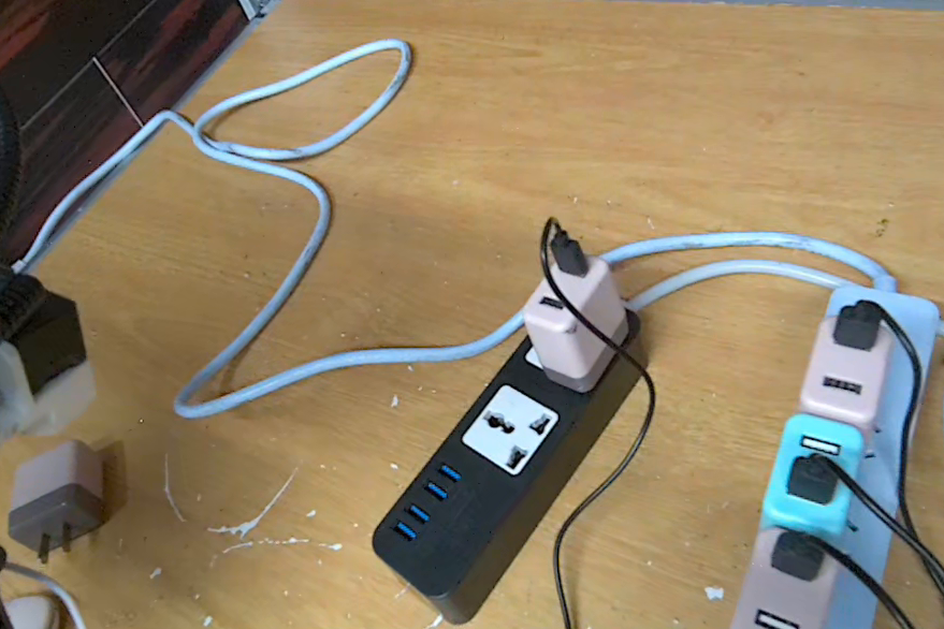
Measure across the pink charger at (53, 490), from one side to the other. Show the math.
Physical size ≈ 4.9 cm
Edges: (36, 457), (78, 537)
Size in pixels = √((78 - 36)² + (537 - 457)²) = 90 px
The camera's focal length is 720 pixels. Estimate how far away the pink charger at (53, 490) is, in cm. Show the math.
Depth = focal length × physical size / size in pixels = 720 × 4.9 / 90 = 39.2 cm
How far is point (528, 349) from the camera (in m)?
0.35
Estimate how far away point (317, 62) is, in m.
0.62
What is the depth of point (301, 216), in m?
0.51
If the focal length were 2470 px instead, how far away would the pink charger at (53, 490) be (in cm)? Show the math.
Depth = focal length × physical size / size in pixels = 2470 × 4.9 / 90 = 134.5 cm
